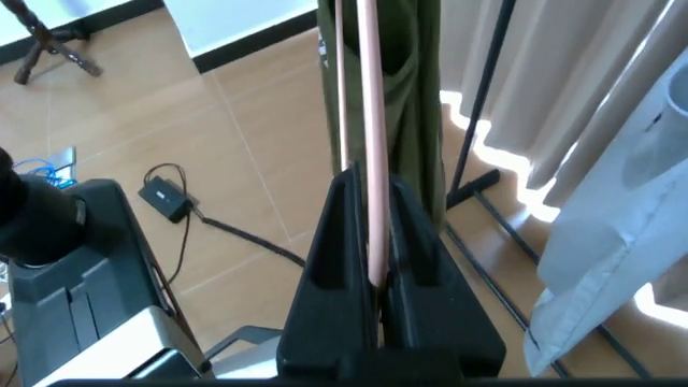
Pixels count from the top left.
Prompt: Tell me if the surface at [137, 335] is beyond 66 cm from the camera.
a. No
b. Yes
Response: a. No

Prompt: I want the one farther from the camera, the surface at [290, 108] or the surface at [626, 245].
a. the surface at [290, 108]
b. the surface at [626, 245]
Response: a. the surface at [290, 108]

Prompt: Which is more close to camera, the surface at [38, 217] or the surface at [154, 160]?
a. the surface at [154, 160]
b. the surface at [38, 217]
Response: b. the surface at [38, 217]

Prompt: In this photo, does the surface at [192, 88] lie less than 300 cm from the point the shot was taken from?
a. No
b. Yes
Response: b. Yes

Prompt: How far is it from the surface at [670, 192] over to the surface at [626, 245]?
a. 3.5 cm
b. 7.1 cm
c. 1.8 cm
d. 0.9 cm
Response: b. 7.1 cm

